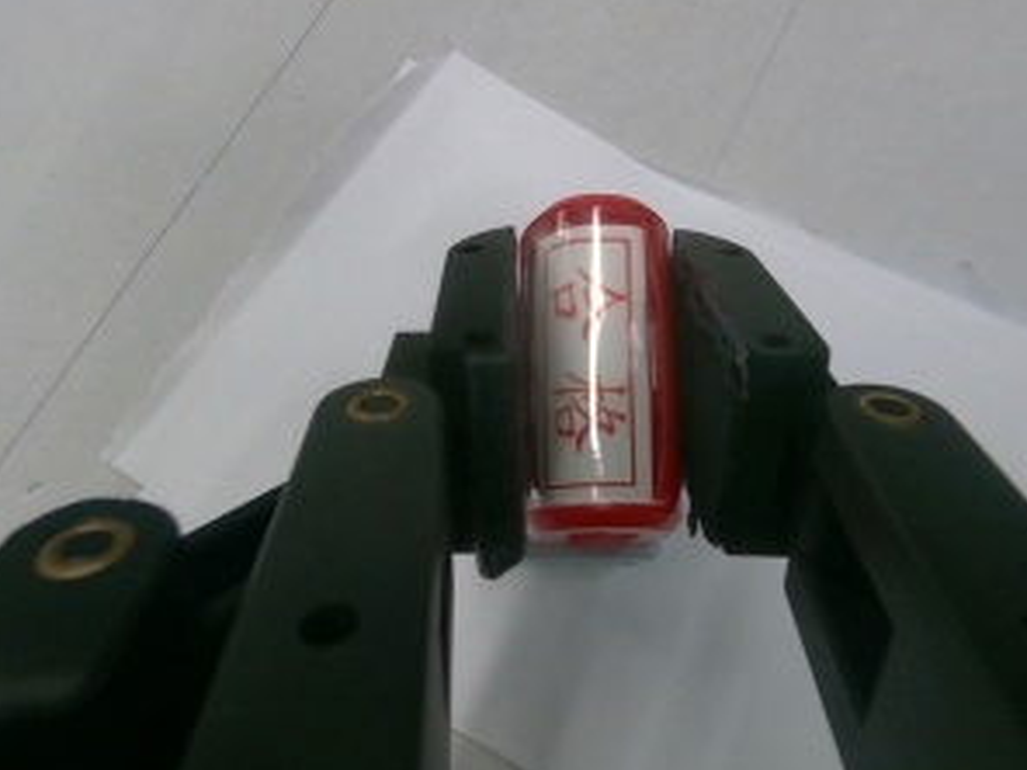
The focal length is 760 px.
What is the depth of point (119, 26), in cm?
16.2
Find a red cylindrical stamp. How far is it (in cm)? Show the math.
Location: (595, 244)
Endpoints: (593, 195), (605, 545)
Size in pixels = sqrt((605 - 593)**2 + (545 - 195)**2) = 350 px
Actual size ~ 4.9 cm
Distance = focal length * actual size / size in pixels = 760 * 4.9 / 350 = 10.6 cm
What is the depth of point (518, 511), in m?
0.090
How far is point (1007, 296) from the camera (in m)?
0.147
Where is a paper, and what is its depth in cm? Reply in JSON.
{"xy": [636, 678], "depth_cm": 12.6}
